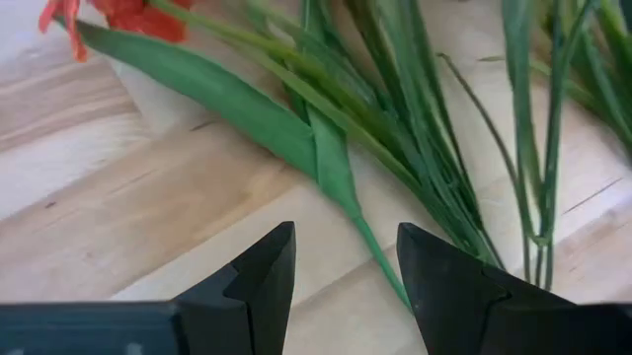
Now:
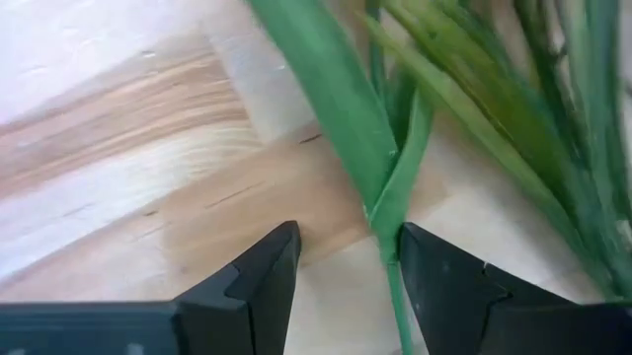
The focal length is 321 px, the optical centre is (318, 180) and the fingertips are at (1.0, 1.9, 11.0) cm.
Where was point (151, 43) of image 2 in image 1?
[34, 44]
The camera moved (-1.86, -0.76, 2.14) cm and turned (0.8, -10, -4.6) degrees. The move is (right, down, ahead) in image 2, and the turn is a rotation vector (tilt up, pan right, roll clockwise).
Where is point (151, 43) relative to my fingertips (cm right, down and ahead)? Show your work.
Match in image 1: (34, 44)
Lens distortion: small, but the shift is too small to rely on once the turn is undone
Estimated depth ≈ 9.7 cm
Right of the camera = (x − centre x) × depth / focal length = (151 − 318) × 9.7 / 321 = -5.0 cm
Down from the camera = (y − centre y) × depth / focal length = (43 − 180) × 9.7 / 321 = -4.1 cm
Offset = (right, down, depth) − fingertips = (-5.0, -4.1, 9.7) − (1.0, 1.9, 11.0) = (-6.0, -6.0, -1.3) cm
Between the fingers? no
